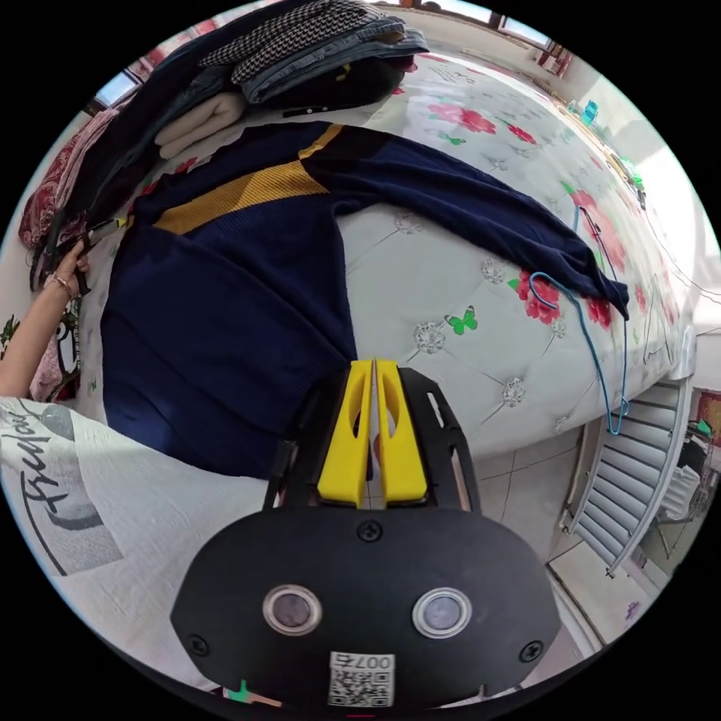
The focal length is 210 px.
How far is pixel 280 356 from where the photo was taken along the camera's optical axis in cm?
20.1

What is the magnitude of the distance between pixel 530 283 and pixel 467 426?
18.7 centimetres

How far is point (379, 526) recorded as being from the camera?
1.79 inches

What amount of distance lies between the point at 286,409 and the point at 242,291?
0.449ft

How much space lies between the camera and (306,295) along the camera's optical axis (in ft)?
0.657

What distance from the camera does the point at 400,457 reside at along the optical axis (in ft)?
0.224

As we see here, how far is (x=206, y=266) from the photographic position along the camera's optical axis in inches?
7.98

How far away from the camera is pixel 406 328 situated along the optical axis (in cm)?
20.5

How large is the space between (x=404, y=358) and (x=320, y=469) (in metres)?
0.156

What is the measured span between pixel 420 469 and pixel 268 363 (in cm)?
18.3

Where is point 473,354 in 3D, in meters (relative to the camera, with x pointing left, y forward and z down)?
(-0.116, 0.202, -0.014)

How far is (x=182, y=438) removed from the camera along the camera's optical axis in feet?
0.683

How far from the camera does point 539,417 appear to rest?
20.0 centimetres

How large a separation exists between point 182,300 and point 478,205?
397 mm

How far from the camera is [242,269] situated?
0.197 metres

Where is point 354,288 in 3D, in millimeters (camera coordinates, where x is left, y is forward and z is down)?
(7, 207, -81)

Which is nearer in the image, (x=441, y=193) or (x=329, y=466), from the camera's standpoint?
(x=329, y=466)

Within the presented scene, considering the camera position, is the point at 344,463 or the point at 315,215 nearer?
the point at 344,463

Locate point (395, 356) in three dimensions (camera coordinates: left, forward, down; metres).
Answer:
(-0.033, 0.205, -0.012)

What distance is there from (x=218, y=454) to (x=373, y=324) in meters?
0.243

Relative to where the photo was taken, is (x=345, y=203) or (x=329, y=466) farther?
(x=345, y=203)
